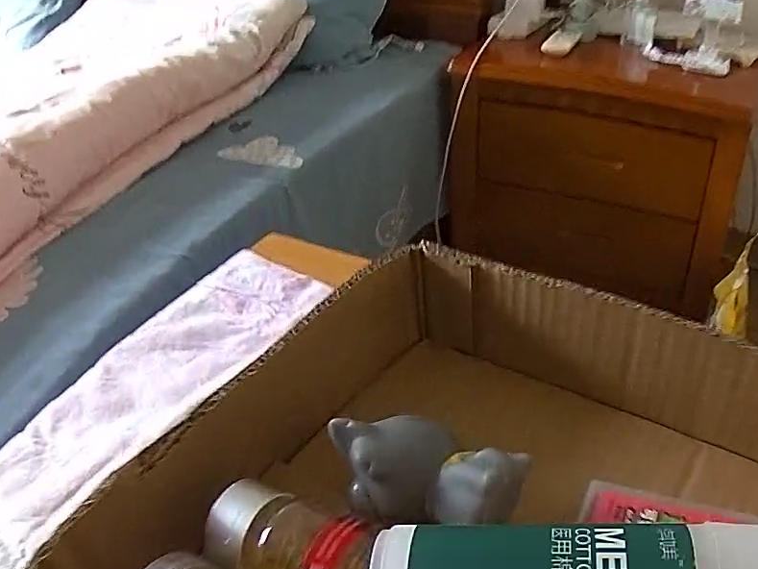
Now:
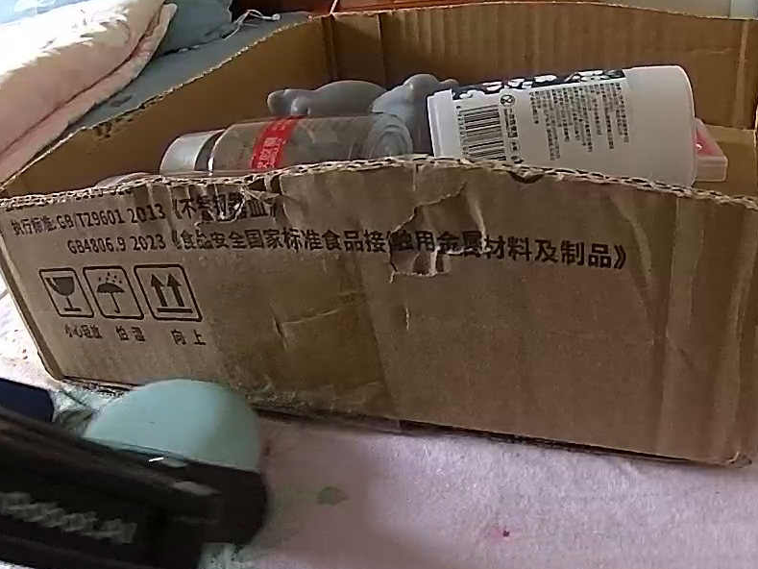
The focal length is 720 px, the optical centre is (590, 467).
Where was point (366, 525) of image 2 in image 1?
out of view
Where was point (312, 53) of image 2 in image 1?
[395, 292]
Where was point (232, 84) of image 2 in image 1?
[294, 361]
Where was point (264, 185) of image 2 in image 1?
out of view
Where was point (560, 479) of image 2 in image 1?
out of view
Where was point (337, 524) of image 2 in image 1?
out of view
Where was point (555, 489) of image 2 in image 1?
out of view
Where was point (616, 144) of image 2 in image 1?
out of view
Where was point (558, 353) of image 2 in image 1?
out of view
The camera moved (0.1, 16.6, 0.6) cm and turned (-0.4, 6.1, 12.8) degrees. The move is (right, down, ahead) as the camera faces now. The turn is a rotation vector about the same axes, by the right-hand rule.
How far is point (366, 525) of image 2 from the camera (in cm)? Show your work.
Same point in image 1: out of view, so can't triangulate
Depth by eye ~ 17.8 cm
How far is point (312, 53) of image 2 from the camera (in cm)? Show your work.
Same point in image 1: (395, 292)
Lens distortion: too large to triangulate
Depth by eye ~ 32.8 cm
